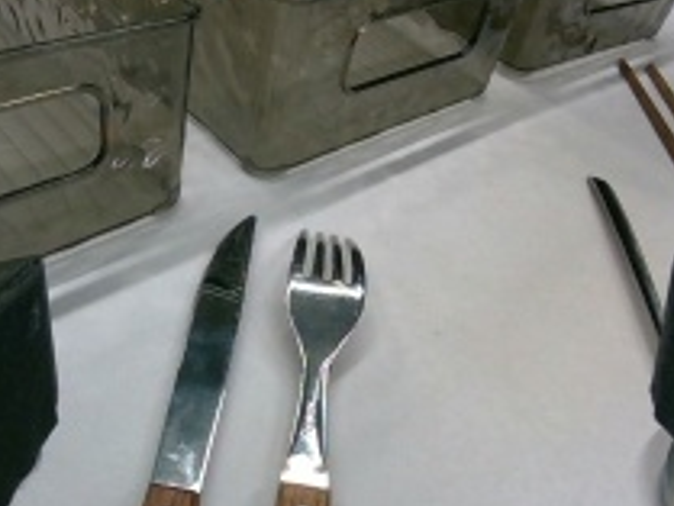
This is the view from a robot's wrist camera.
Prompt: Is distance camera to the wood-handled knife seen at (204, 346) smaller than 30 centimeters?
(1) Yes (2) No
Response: 1

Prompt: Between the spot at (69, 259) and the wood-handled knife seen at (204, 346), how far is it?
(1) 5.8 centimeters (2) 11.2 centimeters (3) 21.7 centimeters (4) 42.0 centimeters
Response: 1

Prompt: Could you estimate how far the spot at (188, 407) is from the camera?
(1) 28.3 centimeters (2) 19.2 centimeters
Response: 2

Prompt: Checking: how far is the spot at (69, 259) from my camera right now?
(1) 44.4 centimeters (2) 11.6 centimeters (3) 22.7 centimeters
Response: 3

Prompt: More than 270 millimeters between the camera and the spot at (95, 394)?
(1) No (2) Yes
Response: 1

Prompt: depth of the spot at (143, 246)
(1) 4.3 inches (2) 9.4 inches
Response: 2

